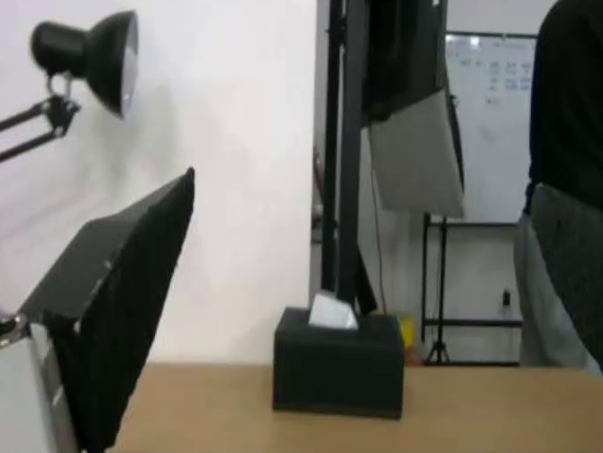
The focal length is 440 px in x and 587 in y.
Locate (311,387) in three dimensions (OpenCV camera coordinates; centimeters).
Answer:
(1.6, 18.4, 67.8)

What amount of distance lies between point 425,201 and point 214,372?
1376mm

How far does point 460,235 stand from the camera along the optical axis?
284.2 cm

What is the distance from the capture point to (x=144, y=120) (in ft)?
2.708

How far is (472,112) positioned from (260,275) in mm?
2247

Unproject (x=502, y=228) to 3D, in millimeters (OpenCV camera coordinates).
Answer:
(1303, 11, 2760)

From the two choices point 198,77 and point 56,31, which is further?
point 198,77

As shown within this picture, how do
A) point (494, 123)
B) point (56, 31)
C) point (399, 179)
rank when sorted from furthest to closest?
1. point (494, 123)
2. point (399, 179)
3. point (56, 31)

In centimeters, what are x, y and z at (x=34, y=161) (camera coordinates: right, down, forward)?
(-49.3, -9.1, 83.1)

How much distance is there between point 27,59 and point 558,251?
0.942m

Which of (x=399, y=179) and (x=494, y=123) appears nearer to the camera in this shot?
(x=399, y=179)

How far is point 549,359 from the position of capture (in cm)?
126.9

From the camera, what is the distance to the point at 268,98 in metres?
0.820

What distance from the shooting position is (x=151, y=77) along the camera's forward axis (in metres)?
0.820

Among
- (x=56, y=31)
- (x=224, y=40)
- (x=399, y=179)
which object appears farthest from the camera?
(x=399, y=179)

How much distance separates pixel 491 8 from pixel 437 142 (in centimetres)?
141.1

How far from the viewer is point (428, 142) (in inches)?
71.83

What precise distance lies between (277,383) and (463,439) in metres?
0.279

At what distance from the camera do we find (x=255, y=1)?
0.807 meters

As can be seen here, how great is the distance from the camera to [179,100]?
0.822 metres

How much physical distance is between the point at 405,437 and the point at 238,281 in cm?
37.5

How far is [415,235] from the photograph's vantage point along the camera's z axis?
2987 mm

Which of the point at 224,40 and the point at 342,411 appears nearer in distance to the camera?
the point at 342,411
